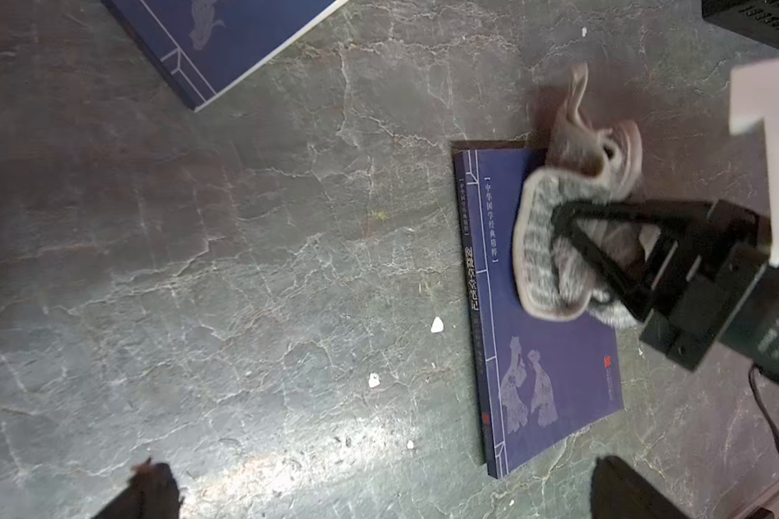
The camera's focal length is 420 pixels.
The bunched grey-pink cloth at (544, 252) lies roughly 213 millimetres from the fingertips.
